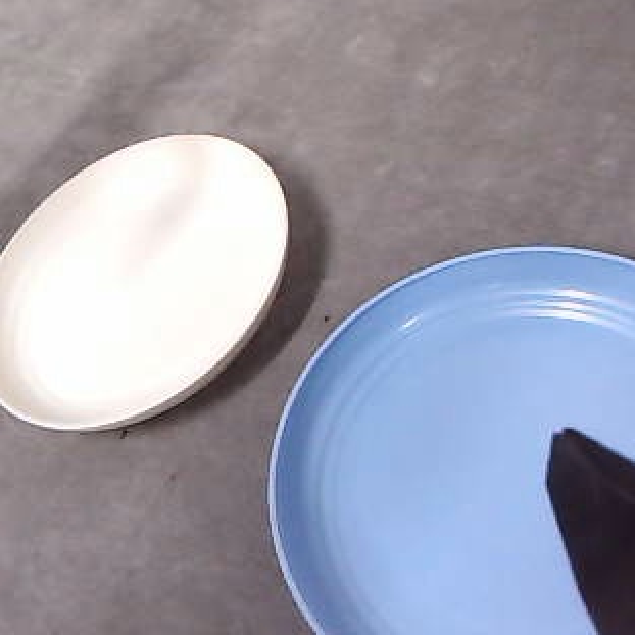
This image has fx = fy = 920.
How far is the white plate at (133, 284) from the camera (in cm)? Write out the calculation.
Physical size ≈ 19.8 cm
Edges: (7, 409), (260, 157)
Size in pixels = √((260 - 7)² + (409 - 157)²) = 357 px
Distance from the camera = focal length · physical size / size in pixels = 920 · 19.8 / 357 = 51.0 cm
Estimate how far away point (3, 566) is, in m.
0.464
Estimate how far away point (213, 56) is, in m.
0.646
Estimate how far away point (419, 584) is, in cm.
36.2
